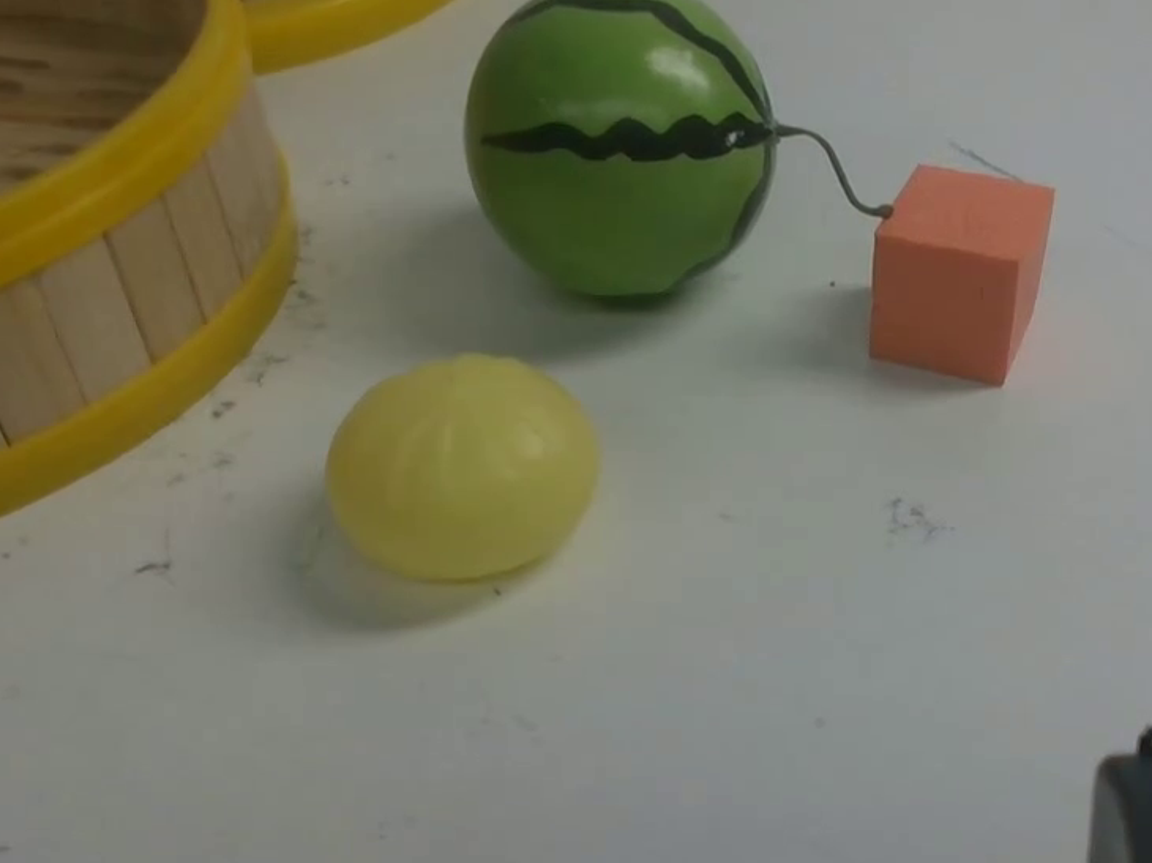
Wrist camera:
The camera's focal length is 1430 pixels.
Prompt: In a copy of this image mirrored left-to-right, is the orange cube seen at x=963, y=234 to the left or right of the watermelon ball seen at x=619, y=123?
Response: left

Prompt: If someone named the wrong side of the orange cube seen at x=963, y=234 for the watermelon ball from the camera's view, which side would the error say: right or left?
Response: right

